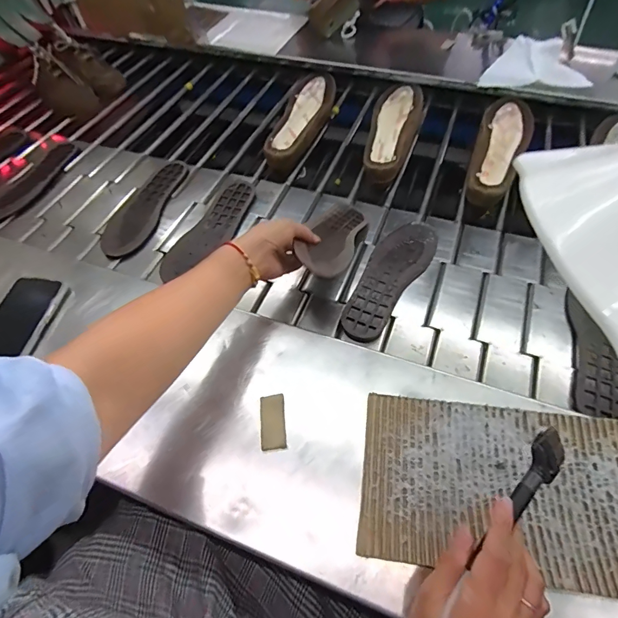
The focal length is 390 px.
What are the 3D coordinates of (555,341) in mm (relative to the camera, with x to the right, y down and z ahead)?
(332, 43, 523)

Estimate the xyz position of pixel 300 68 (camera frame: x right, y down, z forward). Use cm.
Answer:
(-2.3, -61.2, 98.9)

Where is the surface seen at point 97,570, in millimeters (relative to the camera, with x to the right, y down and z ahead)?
(-234, 290, 430)

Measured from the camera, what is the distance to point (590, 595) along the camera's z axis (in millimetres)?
345

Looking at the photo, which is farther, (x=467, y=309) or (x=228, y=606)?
(x=467, y=309)

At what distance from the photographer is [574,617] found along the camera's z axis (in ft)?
1.125

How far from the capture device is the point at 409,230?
65.0 cm

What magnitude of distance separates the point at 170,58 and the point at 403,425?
45.85 inches

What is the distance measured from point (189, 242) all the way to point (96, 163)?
342 mm

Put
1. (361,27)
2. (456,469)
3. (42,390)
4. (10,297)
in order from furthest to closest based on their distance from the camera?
(361,27), (10,297), (456,469), (42,390)

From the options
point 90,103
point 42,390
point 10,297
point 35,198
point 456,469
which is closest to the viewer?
point 42,390

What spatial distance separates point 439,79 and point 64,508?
3.364 ft

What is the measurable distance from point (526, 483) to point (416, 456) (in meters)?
0.105

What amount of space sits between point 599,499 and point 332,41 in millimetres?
1135

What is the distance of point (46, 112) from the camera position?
0.932 m

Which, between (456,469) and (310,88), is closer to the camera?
(456,469)

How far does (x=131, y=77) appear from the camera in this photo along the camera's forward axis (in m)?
1.018

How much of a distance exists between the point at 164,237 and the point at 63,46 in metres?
0.684

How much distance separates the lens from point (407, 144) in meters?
0.733

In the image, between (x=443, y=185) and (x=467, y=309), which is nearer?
(x=467, y=309)

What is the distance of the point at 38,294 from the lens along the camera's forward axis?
0.544m

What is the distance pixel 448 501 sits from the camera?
0.378 metres

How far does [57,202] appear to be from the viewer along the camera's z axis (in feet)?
2.459
